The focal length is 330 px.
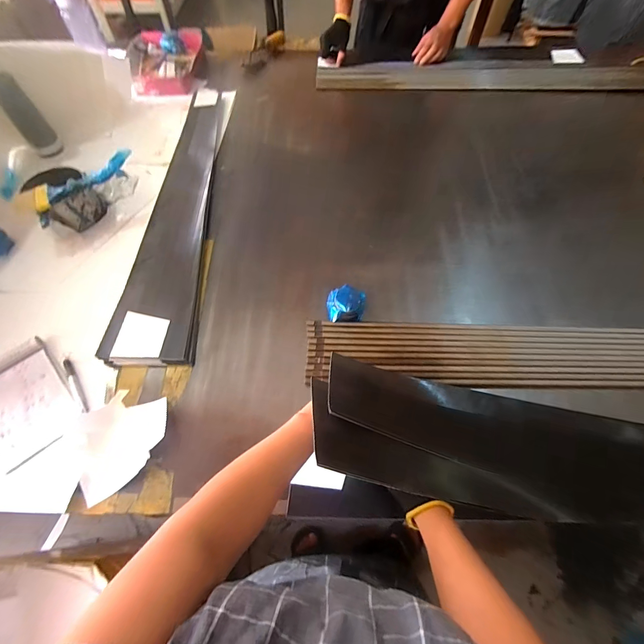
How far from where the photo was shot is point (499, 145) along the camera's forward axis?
977 mm

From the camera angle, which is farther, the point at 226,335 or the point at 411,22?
the point at 411,22

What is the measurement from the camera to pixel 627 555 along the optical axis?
109.3 centimetres

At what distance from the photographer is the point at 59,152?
3.271 ft

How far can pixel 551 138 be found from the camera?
3.043 feet

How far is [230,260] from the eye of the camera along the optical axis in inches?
29.08

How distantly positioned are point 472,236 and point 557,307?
239mm

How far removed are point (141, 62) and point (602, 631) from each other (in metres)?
2.39

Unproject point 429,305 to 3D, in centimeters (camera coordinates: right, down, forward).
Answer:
(22.1, -3.3, 69.2)

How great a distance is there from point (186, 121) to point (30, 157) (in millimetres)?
464

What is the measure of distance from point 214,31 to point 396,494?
8.177 ft

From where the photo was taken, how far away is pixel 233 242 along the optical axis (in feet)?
2.48

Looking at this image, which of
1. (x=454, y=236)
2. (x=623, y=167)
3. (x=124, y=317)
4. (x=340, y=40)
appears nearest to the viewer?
(x=124, y=317)

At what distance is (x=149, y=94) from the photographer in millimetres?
1106

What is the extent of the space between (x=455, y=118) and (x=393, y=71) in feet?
0.94

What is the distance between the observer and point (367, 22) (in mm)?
1226

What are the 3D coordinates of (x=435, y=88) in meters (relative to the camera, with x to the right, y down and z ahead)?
(0.375, -0.775, 1.127)

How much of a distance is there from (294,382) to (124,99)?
3.614 ft

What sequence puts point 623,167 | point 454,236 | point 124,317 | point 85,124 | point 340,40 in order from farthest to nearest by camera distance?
point 340,40
point 85,124
point 623,167
point 454,236
point 124,317

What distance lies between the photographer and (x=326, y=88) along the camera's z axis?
1.12 meters

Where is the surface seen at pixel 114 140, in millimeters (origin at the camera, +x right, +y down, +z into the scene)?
(-636, -554, 1007)

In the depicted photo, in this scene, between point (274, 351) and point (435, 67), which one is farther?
point (435, 67)

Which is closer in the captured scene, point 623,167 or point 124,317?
point 124,317
